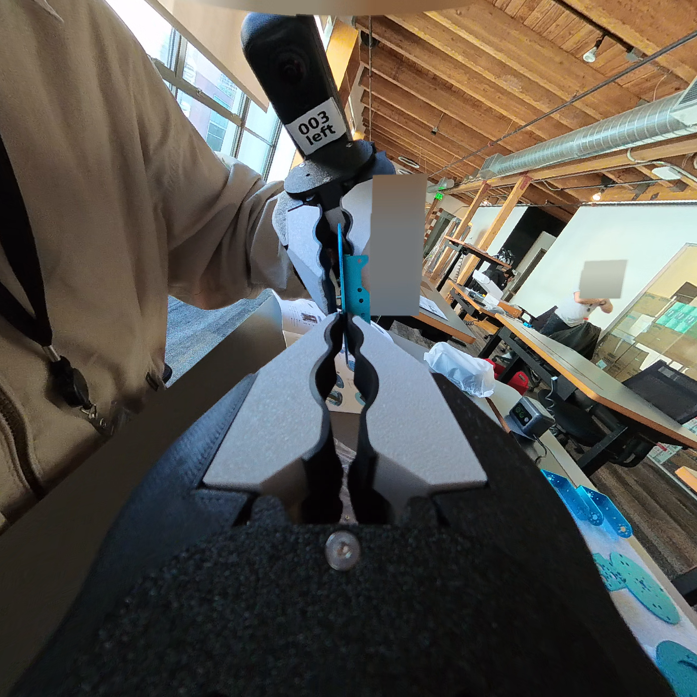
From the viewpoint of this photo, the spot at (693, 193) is 13.8 feet away.
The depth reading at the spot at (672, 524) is 7.4 feet.
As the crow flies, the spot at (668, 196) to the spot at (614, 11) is 11.5 feet.
